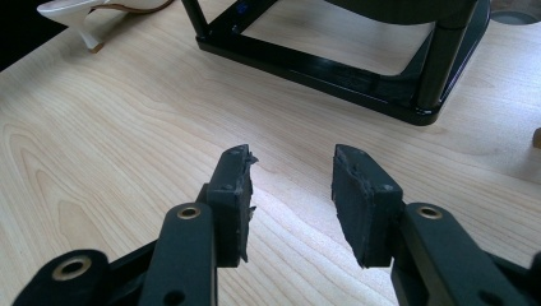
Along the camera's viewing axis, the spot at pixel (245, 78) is 282 mm out.
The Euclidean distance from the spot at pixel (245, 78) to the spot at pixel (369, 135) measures 138 mm.
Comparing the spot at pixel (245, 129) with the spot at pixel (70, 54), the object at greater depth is the spot at pixel (70, 54).
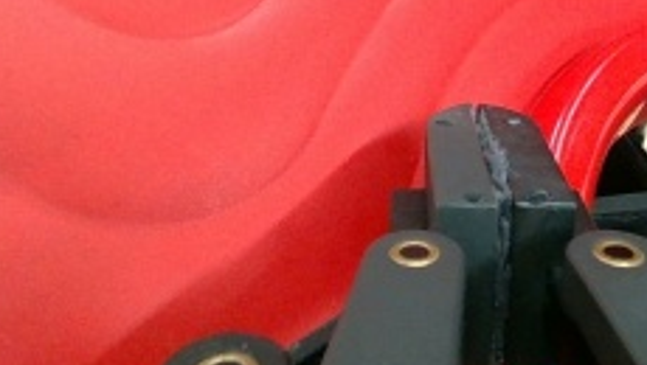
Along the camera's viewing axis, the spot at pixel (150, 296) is 122 mm out.
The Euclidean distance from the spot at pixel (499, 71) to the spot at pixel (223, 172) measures 68 mm.
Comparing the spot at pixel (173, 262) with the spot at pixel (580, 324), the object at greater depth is the spot at pixel (173, 262).
